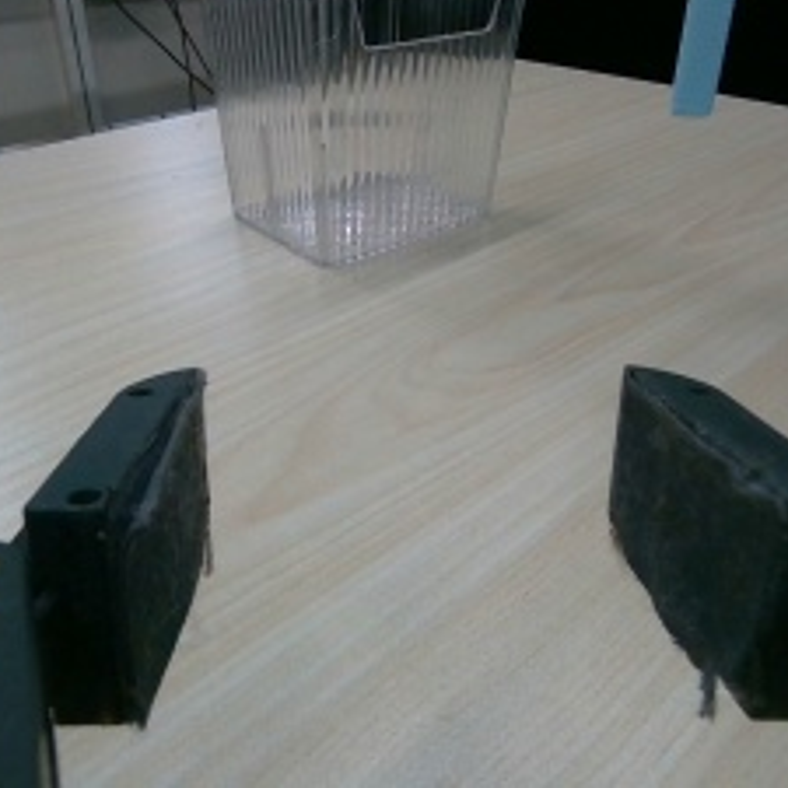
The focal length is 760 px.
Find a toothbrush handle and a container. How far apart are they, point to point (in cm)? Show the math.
Toothbrush handle: pixel (712, 29), depth ~ 21.8 cm
Container: pixel (362, 96), depth ~ 28.2 cm
Difference across the image ~ 10.0 cm
Depth difference = 28.2 - 21.8 = 6.4 cm
Straight-line distance = sqrt(difference across the image**2 + depth difference**2) = sqrt(10.0**2 + 6.4**2) = 11.9 cm
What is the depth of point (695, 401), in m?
0.09
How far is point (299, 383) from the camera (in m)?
0.24
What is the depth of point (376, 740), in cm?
14.4
